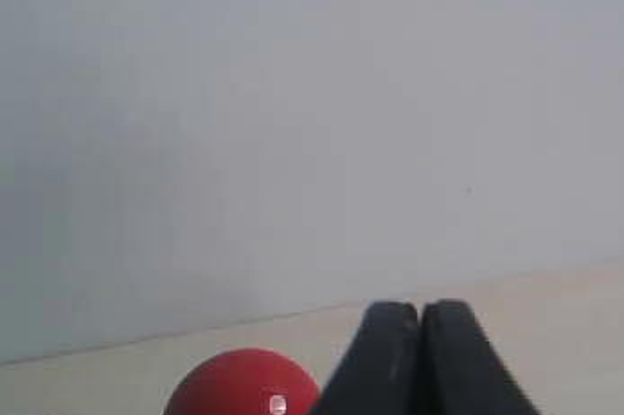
wrist camera: gripper needs up or down to point at the red button?
down
What is the lateral distance, with direction, from the gripper tips to the red button? Answer in centimetres.
left by 9 centimetres
What is the distance between the camera and the red button? Answer in centimetres.
47 centimetres
